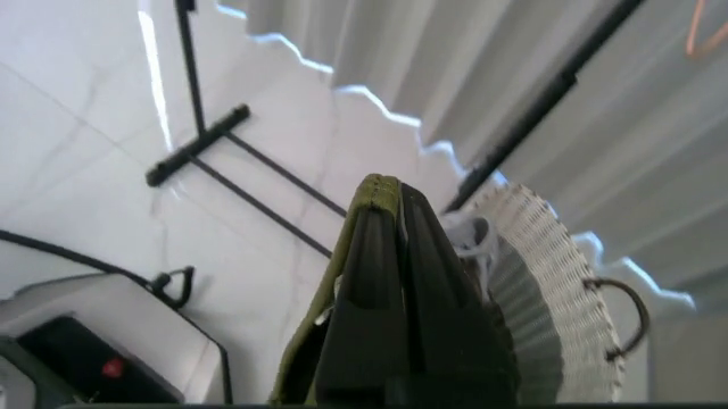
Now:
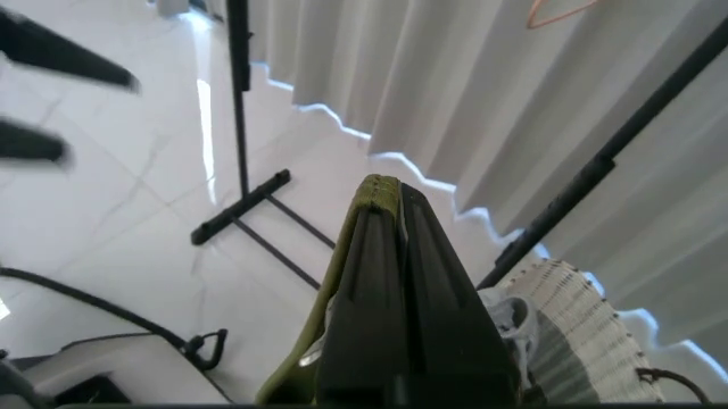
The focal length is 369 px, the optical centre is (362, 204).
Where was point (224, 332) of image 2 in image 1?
[191, 269]
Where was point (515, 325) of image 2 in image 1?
[477, 244]
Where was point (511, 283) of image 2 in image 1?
[473, 208]
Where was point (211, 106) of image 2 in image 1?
[154, 35]
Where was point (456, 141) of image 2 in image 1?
[421, 72]
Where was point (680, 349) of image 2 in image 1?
[620, 267]
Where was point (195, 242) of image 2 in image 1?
[151, 183]
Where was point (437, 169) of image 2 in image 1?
[401, 103]
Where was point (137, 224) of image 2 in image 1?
[84, 166]
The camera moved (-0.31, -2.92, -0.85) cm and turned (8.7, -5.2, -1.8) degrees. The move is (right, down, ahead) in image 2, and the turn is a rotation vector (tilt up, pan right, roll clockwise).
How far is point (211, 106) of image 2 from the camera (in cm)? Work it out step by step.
Match in image 1: (154, 35)
Lens distortion: small
Without the rotation = (154, 35) rotated by (-8.7, 5.2, 1.8) degrees = (210, 99)
Shift in y = 99 - 106 = -7 px, too small to triangulate
Estimated depth: about 147.8 cm
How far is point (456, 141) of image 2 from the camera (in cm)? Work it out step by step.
Match in image 1: (421, 72)
Lens distortion: small
Without the rotation = (421, 72) rotated by (-8.7, 5.2, 1.8) degrees = (456, 133)
Shift in y = 133 - 141 = -8 px, too small to triangulate
Estimated depth: about 130.8 cm
